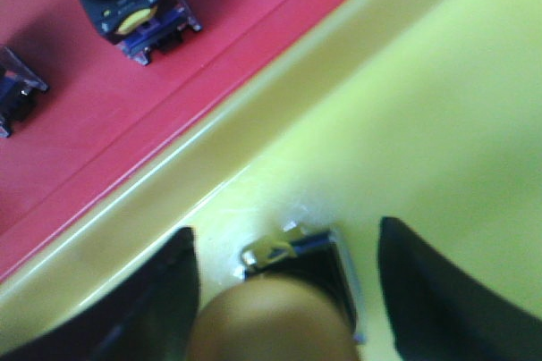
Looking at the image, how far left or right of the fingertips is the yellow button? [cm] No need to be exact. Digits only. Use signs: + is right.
-5
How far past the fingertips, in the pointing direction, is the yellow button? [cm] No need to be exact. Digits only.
6
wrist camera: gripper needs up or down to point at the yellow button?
up
